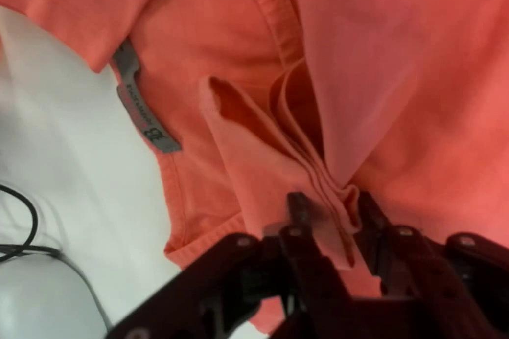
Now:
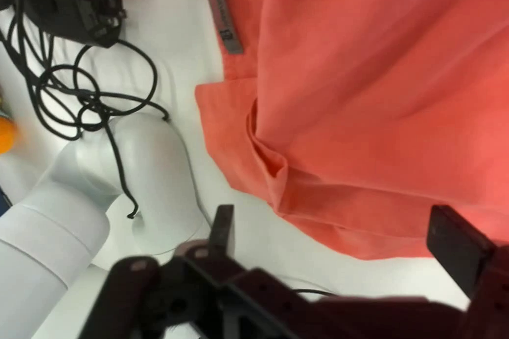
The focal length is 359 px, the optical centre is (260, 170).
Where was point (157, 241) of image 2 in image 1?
out of view
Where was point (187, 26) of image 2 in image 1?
[63, 164]
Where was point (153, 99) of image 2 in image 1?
[35, 239]
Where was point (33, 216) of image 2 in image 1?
out of view
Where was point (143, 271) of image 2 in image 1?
on the gripper
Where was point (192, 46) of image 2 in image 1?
[73, 182]
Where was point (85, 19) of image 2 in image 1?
out of view
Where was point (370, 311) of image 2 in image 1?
on the gripper
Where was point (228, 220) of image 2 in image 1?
on the gripper
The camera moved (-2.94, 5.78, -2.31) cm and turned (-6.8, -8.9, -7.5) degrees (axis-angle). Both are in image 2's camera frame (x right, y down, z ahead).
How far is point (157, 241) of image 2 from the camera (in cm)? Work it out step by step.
In image 1: out of view, so can't triangulate
Depth by eye ≈ 32.4 cm
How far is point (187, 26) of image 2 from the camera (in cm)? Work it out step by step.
In image 1: (63, 164)
Lens distortion: small
Without the rotation = (63, 164) rotated by (6.8, 8.9, 7.5) degrees = (133, 102)
Disparity in y = 102 - 26 = 76 px
Pixels from centre = 102 - 170 = -68 px
Depth = (focal length * move down - pixels from centre * move ahead) / disparity = (359 * 5.78 - (-68) * (-2.31)) / 76 = (2075.02 - 157.08) / 76 = 1917.94 / 76 = 25.2 cm
